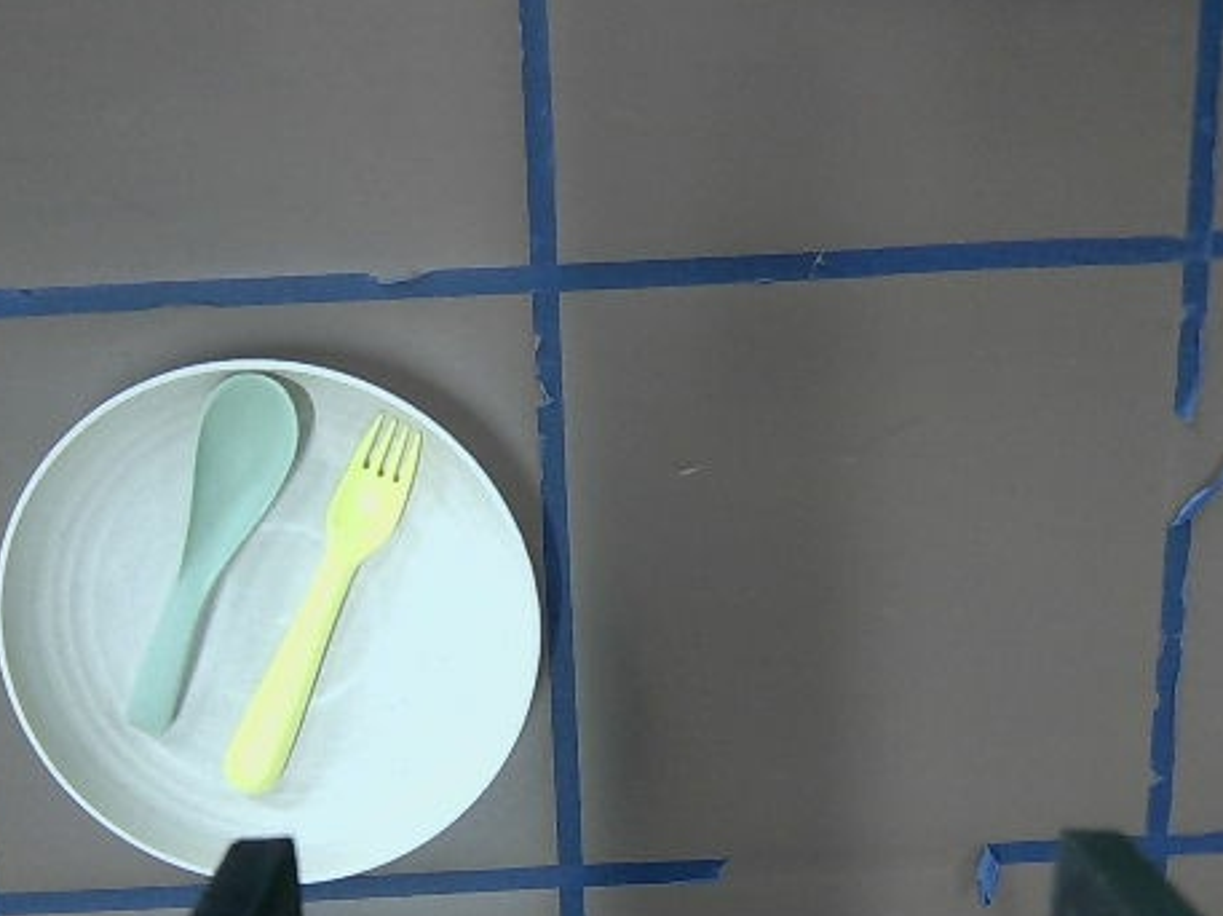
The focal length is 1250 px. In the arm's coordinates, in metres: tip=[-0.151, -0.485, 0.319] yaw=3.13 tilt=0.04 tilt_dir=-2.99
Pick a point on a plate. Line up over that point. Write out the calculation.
Plate: at (440, 713)
Going straight down, the gripper lands at: (602, 494)
Offset right in the picture ≈ -0.065 m
Offset up in the picture ≈ -0.085 m
Picture right, in the arm's axes = (cos(yaw), sin(yaw)) = (cos(3.13), sin(3.13)) = (-1.000, 0.012)
Picture up, in the arm's axes = (-sin(yaw), cos(yaw)) = (-0.012, -1.000)
Move = offset right * picture right + offset up * picture up = -0.065 * (-1.000, 0.012) + (-0.085) * (-0.012, -1.000) = (0.066, 0.084) m
Target = tip + move = (-0.151, -0.485) + (0.066, 0.084) = (-0.085, -0.401) m
Distance to move = sqrt(0.066^2 + 0.084^2) = 0.107 m
Lined up to begin with (within 0.02 m)? 0.107 >= 0.02, so no
